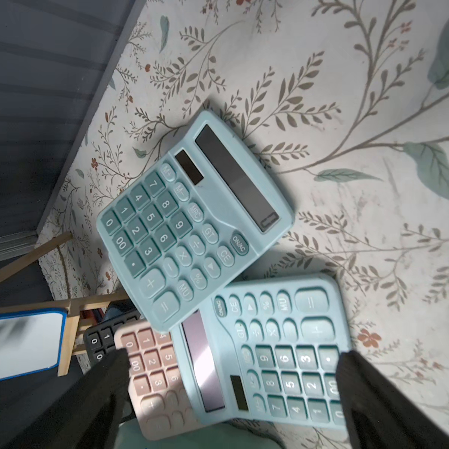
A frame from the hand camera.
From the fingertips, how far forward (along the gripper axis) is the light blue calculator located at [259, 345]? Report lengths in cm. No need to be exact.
9 cm

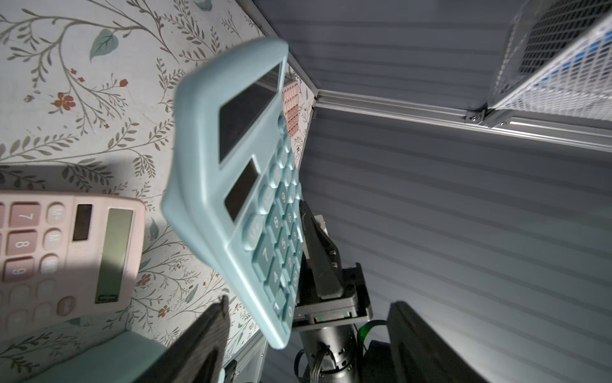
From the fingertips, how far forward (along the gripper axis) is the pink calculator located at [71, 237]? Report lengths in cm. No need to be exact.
9 cm

